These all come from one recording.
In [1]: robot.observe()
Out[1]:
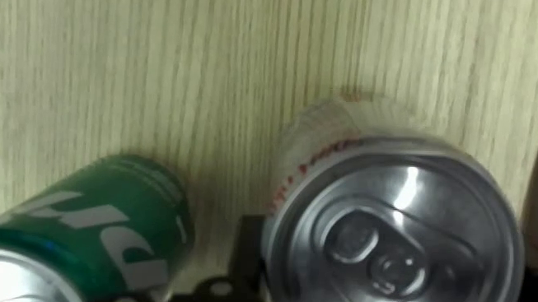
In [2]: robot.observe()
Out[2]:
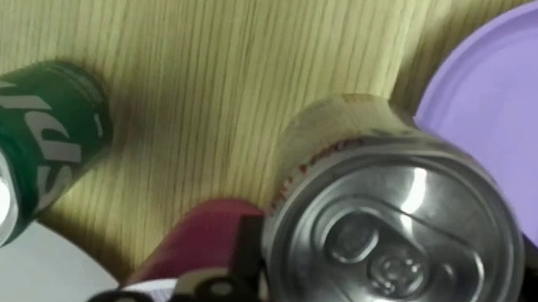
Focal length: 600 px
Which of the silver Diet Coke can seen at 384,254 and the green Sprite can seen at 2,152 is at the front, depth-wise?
That's the silver Diet Coke can.
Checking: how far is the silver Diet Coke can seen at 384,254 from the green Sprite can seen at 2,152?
Roughly 13.4 centimetres in a straight line.
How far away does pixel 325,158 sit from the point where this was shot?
Looks like 13.3 centimetres.
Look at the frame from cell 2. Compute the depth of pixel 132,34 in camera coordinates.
Roughly 29.2 centimetres.
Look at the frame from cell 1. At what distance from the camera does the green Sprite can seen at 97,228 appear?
I'd say 16.7 centimetres.
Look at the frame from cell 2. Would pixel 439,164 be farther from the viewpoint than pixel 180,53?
no
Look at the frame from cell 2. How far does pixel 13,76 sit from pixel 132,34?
The distance is about 6.1 centimetres.
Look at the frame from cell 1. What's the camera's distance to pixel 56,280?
About 14.1 centimetres from the camera.
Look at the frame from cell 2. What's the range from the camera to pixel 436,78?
26.4 centimetres, roughly.
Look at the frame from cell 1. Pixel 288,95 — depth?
Roughly 23.7 centimetres.
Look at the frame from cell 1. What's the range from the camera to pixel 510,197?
Maybe 23.8 centimetres.
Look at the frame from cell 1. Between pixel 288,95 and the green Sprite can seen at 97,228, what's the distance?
roughly 9.9 centimetres
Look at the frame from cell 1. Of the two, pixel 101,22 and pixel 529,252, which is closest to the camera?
Pixel 529,252, it seems.
